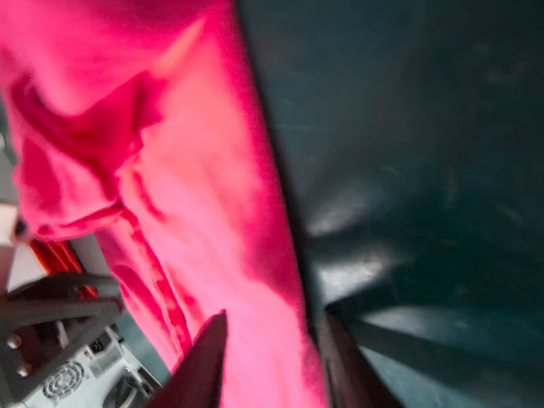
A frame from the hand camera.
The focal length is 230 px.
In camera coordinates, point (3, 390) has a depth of fifteen centimetres.
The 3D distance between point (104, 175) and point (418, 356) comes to fifteen centimetres.
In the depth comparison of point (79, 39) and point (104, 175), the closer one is point (79, 39).
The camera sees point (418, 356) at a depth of eight centimetres.
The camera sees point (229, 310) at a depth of thirteen centimetres.
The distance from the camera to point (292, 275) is nine centimetres.
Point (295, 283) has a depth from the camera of nine centimetres.
